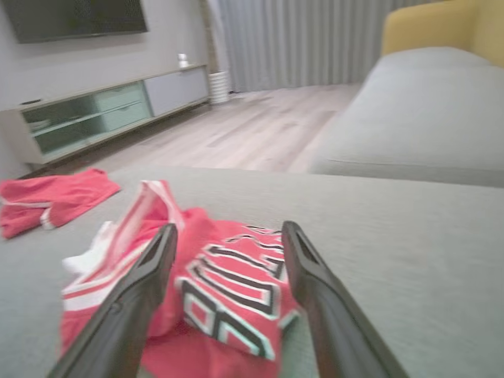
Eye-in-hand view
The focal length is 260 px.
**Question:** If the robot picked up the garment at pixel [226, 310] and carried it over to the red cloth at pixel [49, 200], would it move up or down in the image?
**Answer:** Up.

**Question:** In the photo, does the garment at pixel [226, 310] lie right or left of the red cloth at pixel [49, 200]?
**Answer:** Right.

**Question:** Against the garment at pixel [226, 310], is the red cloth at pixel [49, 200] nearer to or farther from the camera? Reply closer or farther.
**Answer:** Farther.

